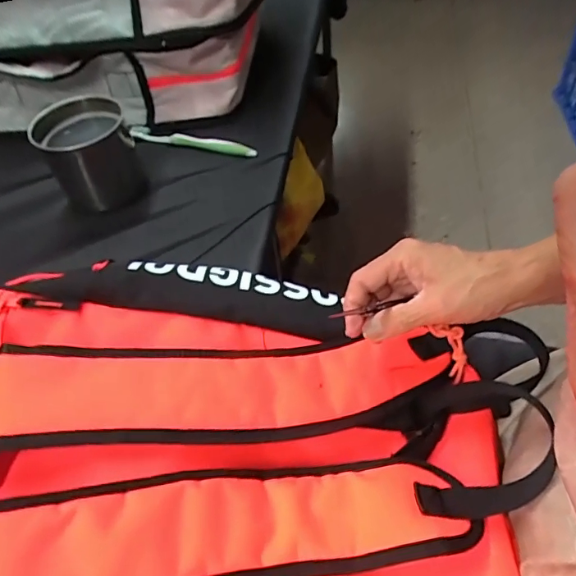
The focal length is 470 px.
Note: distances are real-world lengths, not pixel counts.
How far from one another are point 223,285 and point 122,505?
0.685 feet

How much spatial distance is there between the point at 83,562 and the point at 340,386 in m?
0.22

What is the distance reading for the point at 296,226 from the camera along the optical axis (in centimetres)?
97.5

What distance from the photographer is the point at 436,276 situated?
0.34 m

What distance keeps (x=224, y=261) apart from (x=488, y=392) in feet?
1.00

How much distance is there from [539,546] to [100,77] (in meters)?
0.70

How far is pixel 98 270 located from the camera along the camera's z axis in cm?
44.1

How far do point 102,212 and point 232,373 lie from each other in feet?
0.97

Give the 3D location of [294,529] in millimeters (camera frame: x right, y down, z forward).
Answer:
(5, 164, 321)

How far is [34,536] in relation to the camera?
0.27 metres

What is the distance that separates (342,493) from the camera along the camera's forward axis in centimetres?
34.5

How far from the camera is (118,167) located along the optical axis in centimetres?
54.8

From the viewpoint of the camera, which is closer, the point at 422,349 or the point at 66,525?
the point at 66,525

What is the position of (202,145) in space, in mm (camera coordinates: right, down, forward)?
(-111, -185, 614)

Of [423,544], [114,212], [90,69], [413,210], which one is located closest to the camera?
[423,544]

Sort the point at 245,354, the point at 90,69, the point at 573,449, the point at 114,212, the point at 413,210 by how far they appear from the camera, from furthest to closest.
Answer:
the point at 413,210 > the point at 90,69 > the point at 114,212 > the point at 245,354 > the point at 573,449

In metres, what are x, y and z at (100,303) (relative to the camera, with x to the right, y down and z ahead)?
(-0.168, 0.014, 0.424)

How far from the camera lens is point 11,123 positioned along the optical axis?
696mm

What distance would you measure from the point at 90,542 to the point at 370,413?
0.22 metres

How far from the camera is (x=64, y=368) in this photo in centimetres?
35.3

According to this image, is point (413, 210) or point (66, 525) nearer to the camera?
point (66, 525)

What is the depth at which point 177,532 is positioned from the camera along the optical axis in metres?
0.29

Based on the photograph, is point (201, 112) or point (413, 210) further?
point (413, 210)
